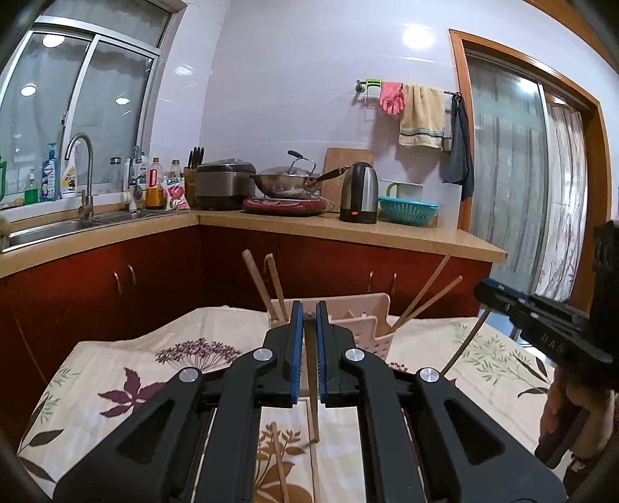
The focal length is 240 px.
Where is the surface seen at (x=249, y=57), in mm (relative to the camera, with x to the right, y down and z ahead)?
(-427, -1349, 1237)

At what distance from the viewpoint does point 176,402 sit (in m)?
0.052

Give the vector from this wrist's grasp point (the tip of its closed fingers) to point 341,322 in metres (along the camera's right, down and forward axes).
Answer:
(0.039, 0.055, 0.154)

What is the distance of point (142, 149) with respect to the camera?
1.098m

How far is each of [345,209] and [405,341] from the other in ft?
1.793

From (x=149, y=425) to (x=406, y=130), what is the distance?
1.297 metres

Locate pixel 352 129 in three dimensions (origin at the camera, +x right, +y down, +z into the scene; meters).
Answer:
(0.231, -0.656, 1.178)

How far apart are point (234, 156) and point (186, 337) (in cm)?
127.0

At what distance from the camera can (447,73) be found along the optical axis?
919mm

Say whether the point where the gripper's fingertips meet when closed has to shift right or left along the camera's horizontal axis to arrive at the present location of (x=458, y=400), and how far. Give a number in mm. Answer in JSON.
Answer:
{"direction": "right", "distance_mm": 46}

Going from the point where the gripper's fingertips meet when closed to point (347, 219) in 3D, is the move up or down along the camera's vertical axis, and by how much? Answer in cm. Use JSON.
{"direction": "up", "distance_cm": 14.7}

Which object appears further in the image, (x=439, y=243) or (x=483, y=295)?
(x=439, y=243)

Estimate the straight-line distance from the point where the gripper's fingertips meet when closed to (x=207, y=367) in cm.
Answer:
32.8

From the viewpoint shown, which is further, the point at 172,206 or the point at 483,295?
the point at 172,206

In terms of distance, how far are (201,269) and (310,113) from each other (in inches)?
40.19

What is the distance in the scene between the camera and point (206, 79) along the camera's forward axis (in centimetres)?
133.1

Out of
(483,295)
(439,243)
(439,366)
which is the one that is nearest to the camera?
(483,295)

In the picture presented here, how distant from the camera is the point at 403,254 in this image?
0.688 meters

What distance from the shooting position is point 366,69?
106.3 centimetres

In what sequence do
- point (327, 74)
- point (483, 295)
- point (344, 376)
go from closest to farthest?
1. point (344, 376)
2. point (483, 295)
3. point (327, 74)

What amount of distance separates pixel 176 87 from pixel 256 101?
574 mm

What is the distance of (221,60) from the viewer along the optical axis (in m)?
1.297

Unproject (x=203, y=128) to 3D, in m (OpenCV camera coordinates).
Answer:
(-0.771, -0.877, 1.448)

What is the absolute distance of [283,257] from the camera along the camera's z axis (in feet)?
2.658

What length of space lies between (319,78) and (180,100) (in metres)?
0.924

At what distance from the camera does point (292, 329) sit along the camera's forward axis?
96 millimetres

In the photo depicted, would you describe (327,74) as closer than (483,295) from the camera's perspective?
No
